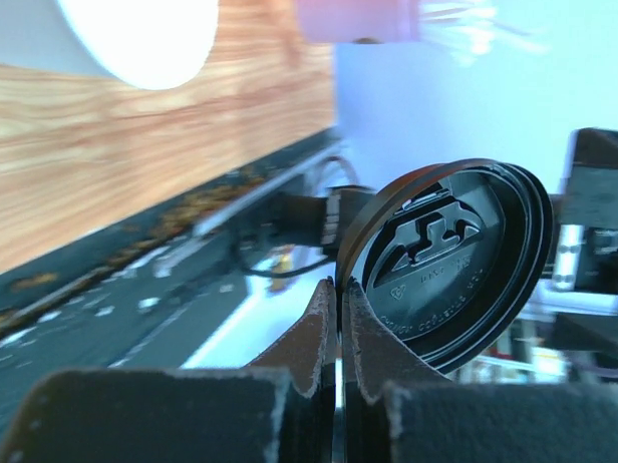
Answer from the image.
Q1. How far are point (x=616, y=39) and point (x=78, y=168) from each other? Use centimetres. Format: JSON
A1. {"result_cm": 71.3}

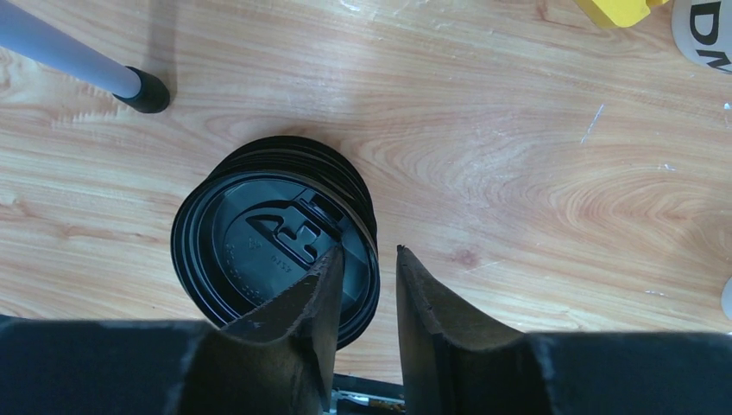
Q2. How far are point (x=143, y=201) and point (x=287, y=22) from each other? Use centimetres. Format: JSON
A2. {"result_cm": 13.6}

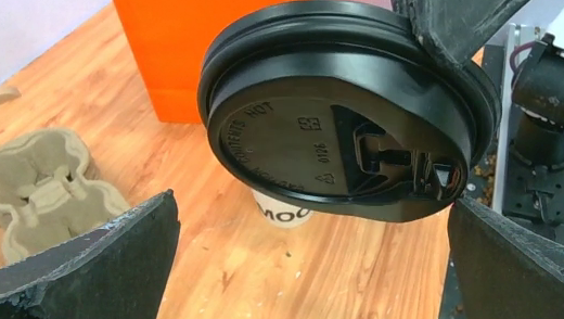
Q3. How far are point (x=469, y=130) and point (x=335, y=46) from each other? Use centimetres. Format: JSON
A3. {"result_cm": 4.0}

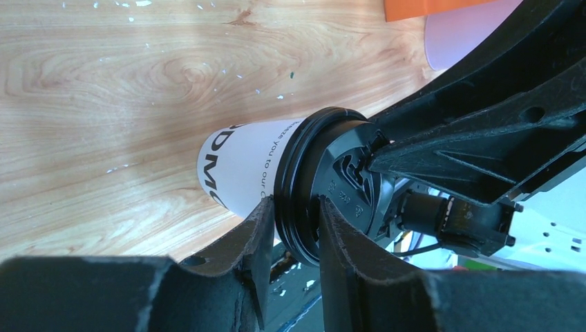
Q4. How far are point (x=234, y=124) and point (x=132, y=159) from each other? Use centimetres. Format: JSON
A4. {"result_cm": 8.1}

